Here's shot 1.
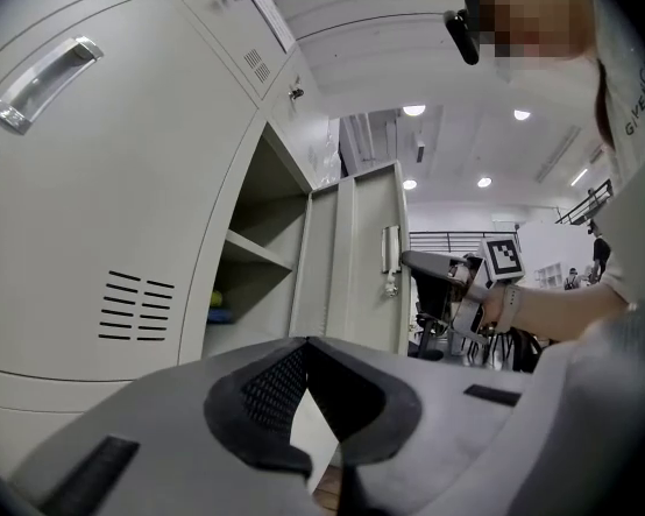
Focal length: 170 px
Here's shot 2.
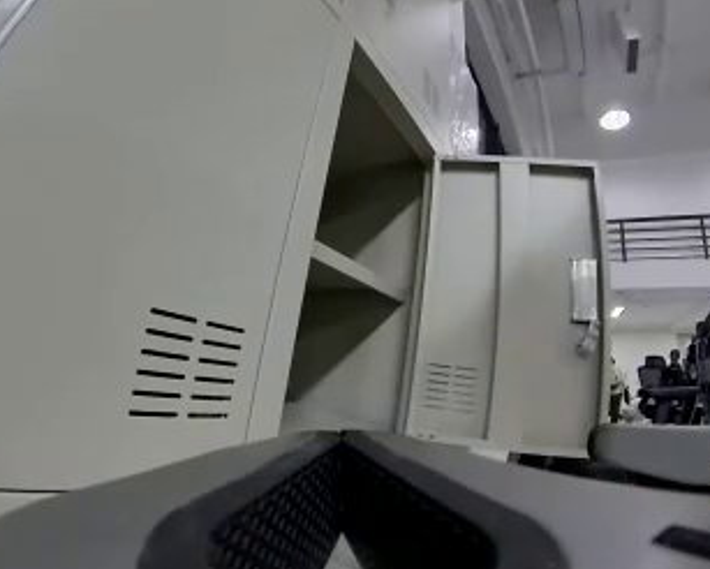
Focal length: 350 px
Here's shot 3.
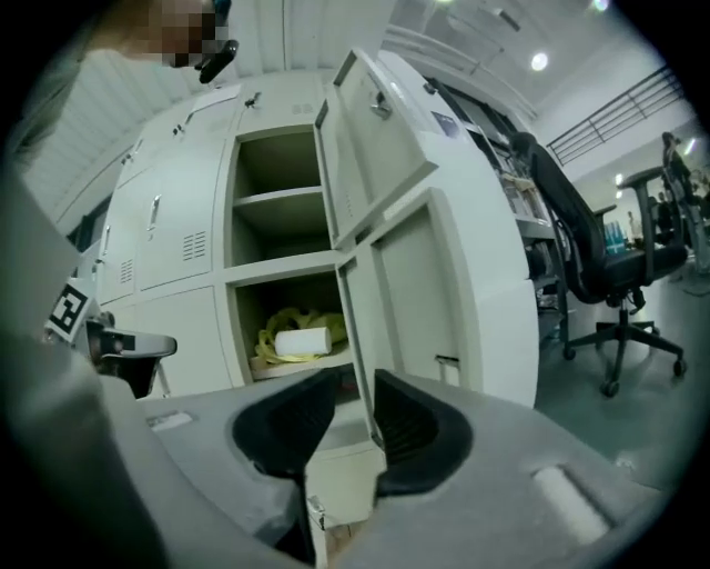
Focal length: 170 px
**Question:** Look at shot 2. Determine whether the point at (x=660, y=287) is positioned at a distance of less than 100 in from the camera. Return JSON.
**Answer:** {"estimate": false}

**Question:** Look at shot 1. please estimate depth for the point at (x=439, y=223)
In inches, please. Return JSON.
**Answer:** {"estimate_in": 231.2}

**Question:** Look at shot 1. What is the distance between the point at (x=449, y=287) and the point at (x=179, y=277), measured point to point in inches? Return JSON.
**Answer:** {"estimate_in": 14.7}

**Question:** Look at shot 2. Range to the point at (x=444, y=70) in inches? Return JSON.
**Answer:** {"estimate_in": 23.2}

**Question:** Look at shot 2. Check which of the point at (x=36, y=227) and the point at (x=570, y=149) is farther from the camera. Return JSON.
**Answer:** {"estimate": "point at (x=570, y=149)"}

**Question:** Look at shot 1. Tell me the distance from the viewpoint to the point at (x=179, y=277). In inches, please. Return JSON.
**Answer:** {"estimate_in": 6.0}

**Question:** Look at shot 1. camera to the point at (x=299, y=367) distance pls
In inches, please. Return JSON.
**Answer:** {"estimate_in": 3.9}

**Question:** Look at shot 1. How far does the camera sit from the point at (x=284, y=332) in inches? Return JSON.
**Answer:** {"estimate_in": 17.8}

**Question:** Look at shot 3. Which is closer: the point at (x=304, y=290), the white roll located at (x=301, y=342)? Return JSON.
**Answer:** {"estimate": "white roll located at (x=301, y=342)"}

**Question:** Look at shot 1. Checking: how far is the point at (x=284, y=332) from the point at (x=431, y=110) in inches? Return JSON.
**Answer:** {"estimate_in": 207.1}

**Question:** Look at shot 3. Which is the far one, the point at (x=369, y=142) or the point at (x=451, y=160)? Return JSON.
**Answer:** {"estimate": "point at (x=451, y=160)"}

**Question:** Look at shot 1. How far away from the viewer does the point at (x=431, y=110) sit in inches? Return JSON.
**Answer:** {"estimate_in": 119.7}

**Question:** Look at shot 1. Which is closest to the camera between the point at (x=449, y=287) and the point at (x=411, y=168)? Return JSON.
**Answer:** {"estimate": "point at (x=449, y=287)"}

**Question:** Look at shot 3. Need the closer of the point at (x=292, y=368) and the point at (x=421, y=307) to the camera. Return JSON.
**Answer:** {"estimate": "point at (x=421, y=307)"}

